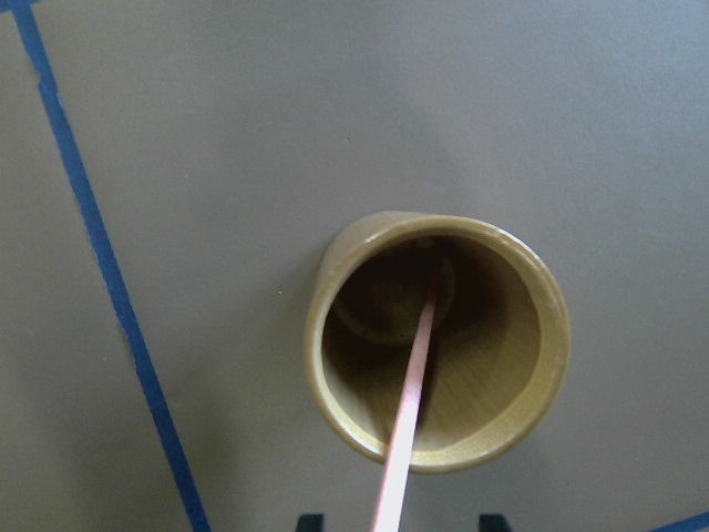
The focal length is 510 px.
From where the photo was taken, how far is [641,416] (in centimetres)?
30.0

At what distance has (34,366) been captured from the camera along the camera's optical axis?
281mm

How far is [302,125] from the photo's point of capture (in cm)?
27.6

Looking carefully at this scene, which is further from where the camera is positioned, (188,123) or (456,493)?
(456,493)

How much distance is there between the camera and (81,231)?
27.6 cm

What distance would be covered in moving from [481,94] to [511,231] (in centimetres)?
7.6

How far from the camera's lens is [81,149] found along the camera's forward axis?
27.2 cm

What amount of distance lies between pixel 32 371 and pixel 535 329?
26.5cm

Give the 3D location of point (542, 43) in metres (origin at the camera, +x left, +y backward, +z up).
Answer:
(-0.101, -0.278, 0.120)

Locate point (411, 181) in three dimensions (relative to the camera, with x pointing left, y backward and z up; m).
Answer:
(-0.031, -0.282, 0.046)

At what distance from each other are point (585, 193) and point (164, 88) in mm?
236

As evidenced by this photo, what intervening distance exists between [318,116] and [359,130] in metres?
0.023

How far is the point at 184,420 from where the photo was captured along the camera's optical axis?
0.945 ft

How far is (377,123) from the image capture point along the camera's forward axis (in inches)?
10.94

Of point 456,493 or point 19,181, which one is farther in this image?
point 456,493

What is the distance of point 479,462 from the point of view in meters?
0.159

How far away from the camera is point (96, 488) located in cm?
28.9

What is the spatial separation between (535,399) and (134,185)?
225mm

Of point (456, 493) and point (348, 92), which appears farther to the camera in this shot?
point (456, 493)

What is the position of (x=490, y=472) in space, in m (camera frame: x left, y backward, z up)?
(-0.078, -0.299, -0.122)

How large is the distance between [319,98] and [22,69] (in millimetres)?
155
